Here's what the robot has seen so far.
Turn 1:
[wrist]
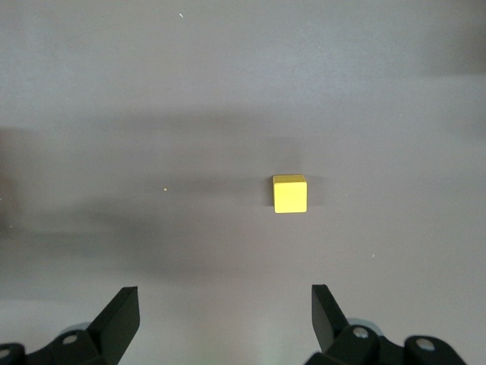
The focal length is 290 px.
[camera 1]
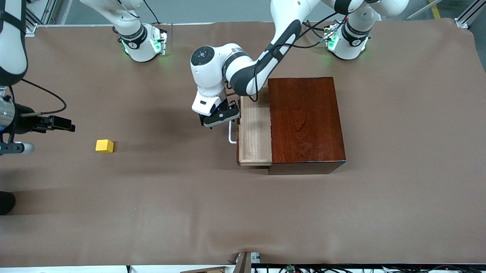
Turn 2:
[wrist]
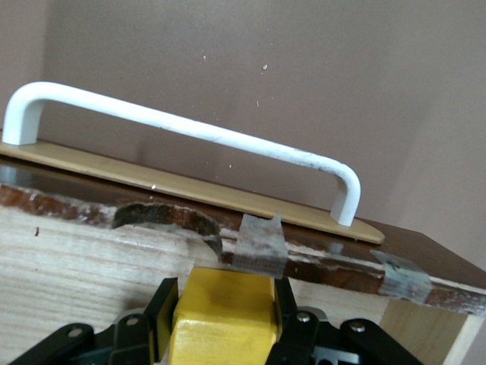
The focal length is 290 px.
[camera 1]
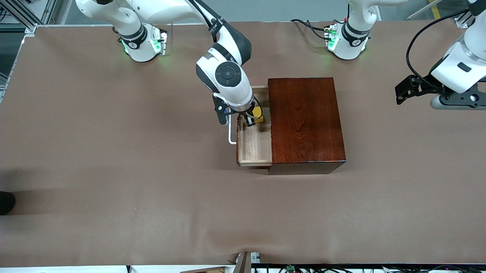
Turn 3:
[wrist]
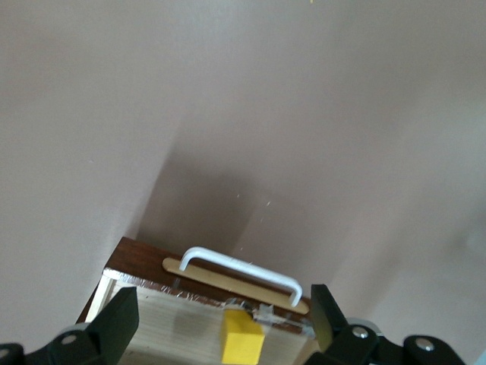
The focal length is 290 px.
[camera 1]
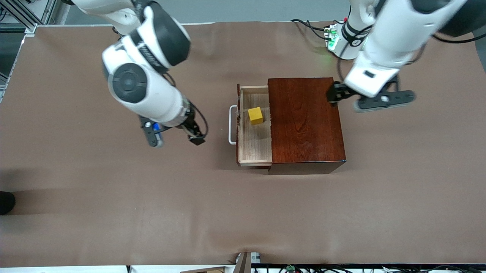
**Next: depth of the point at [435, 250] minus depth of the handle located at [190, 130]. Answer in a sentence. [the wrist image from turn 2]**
The gap is 3.3 centimeters.

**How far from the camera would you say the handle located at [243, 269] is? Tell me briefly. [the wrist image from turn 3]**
36.7 centimeters, roughly.

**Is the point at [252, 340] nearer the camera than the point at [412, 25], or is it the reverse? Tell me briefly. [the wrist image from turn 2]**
Should be the point at [252, 340].

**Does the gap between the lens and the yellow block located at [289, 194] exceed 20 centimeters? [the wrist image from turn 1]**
yes

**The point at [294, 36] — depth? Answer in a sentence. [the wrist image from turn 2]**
It's roughly 25.9 centimeters from the lens.

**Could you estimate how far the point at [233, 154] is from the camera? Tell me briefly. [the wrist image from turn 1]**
Roughly 49.0 centimeters from the viewpoint.

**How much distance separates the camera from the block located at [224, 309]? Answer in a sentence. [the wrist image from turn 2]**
The camera is 14.0 centimeters from the block located at [224, 309].

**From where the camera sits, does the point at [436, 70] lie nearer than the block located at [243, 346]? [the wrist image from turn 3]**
no

